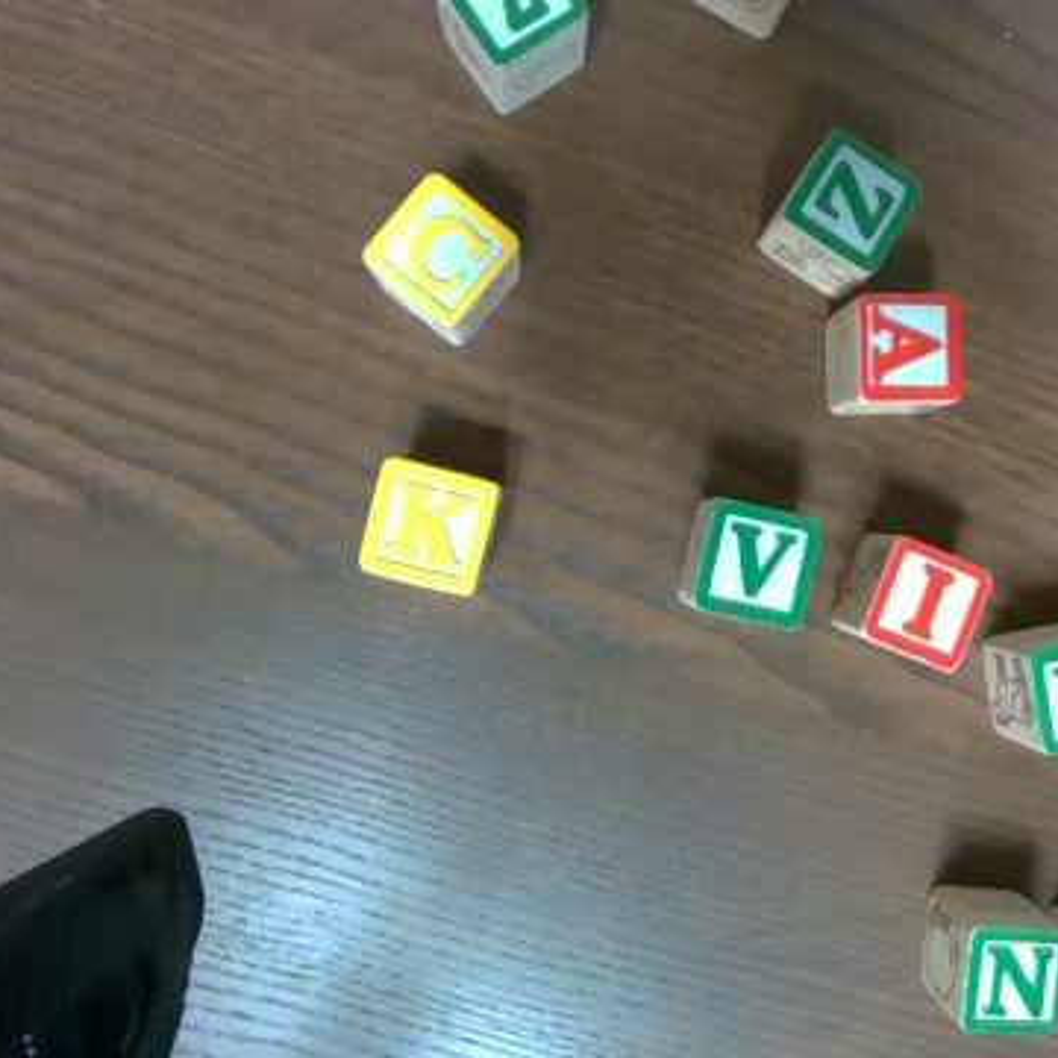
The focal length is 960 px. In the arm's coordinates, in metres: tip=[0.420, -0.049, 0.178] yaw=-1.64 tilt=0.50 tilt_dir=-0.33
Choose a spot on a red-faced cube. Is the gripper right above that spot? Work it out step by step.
Red-faced cube: pixel (894, 333)
Going straight down, the gripper lands at: (557, 658)
Offset right in the picture: about 0.088 m
Offset up in the picture: about 0.091 m
Picture right, in the arm's axes = (cos(yaw), sin(yaw)) = (cos(-1.64), sin(-1.64)) = (-0.069, -0.998)
Picture up, in the arm's axes = (-sin(yaw), cos(yaw)) = (0.998, -0.069)
Move = offset right * picture right + offset up * picture up = 0.088 * (-0.069, -0.998) + 0.091 * (0.998, -0.069) = (0.085, -0.094) m
Target = tip + move = (0.420, -0.049) + (0.085, -0.094) = (0.505, -0.143) m
Length of the move = sqrt(0.085^2 + (-0.094)^2) = 0.127 m
Lined up (within 0.02 m)? 0.127 >= 0.02, so no
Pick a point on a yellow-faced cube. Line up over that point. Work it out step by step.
Yellow-faced cube: pixel (445, 251)
Going straight down, the gripper lands at: (557, 658)
Offset right in the picture: about -0.033 m
Offset up in the picture: about 0.108 m
Picture right, in the arm's axes = (cos(yaw), sin(yaw)) = (cos(-1.64), sin(-1.64)) = (-0.069, -0.998)
Picture up, in the arm's axes = (-sin(yaw), cos(yaw)) = (0.998, -0.069)
Move = offset right * picture right + offset up * picture up = -0.033 * (-0.069, -0.998) + 0.108 * (0.998, -0.069) = (0.110, 0.025) m
Target = tip + move = (0.420, -0.049) + (0.110, 0.025) = (0.530, -0.024) m
Length of the move = sqrt(0.110^2 + 0.025^2) = 0.113 m
Lined up before moving (within 0.02 m)? 0.113 >= 0.02, so no
